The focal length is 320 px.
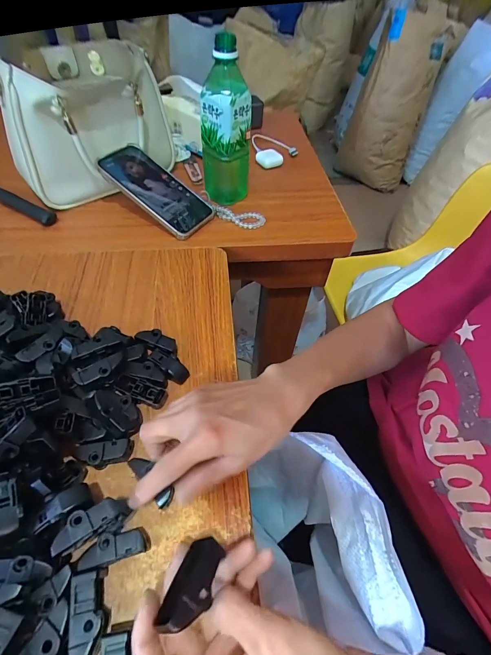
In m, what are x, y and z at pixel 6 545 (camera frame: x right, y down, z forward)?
(-0.156, 0.142, 0.208)

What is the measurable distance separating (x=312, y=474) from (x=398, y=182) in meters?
1.641

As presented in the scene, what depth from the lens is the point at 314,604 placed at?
32.0 centimetres

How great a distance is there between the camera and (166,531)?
0.251 metres

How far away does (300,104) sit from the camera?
135.6 centimetres

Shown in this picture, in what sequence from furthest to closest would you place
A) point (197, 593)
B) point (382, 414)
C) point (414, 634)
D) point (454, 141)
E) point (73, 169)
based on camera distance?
point (454, 141) → point (73, 169) → point (382, 414) → point (414, 634) → point (197, 593)

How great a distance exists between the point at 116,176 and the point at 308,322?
54.4 centimetres

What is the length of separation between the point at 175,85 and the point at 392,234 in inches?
38.91

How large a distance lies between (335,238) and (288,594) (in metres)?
0.432

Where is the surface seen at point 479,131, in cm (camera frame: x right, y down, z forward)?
(66.3, -55.6, 90.5)

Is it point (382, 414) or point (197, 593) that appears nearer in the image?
point (197, 593)

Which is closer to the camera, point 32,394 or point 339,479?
point 32,394

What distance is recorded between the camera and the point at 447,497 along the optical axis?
0.248m

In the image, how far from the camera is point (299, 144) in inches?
24.06

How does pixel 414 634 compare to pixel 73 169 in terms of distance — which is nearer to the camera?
pixel 414 634

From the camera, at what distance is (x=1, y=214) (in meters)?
0.474

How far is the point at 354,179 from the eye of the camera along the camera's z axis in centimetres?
156.4

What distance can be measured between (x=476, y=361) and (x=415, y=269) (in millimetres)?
436

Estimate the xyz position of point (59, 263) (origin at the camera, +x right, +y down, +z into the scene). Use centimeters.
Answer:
(-24.9, -8.6, 42.8)

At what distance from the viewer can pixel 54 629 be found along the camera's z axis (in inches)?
7.86

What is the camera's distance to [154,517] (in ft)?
0.840

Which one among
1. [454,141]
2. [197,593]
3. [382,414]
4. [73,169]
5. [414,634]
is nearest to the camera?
[197,593]

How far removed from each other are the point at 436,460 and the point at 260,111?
69.5cm
